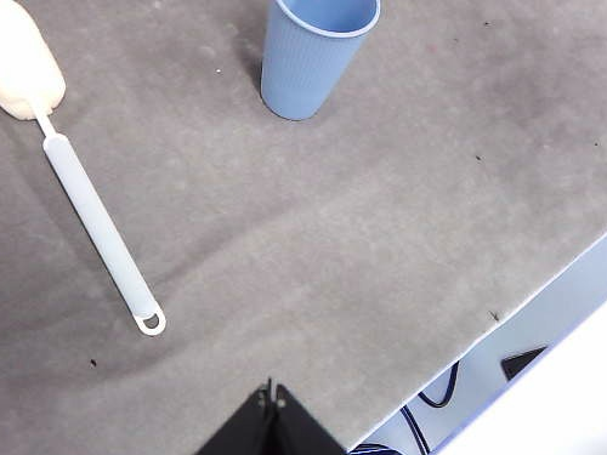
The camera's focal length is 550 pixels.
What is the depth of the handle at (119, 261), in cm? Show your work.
Physical size ≈ 16.8 cm
Endpoints: (50, 133), (158, 333)
Size in the image = √((158 - 50)² + (333 - 133)²) = 227 px
Depth = focal length × physical size / size in the image = 550 × 16.8 / 227 = 40.7 cm
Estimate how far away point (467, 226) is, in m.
0.488
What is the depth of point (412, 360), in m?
0.426
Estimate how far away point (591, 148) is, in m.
0.563
